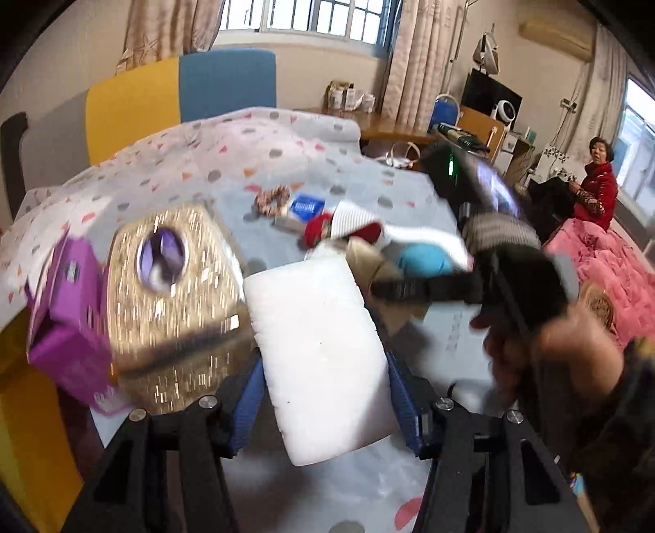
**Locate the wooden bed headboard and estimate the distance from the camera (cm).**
I'd need a view that shows the wooden bed headboard, and this one doesn't.

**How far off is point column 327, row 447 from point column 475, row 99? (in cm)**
About 257.2 cm, straight-line.

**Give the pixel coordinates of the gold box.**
column 172, row 295

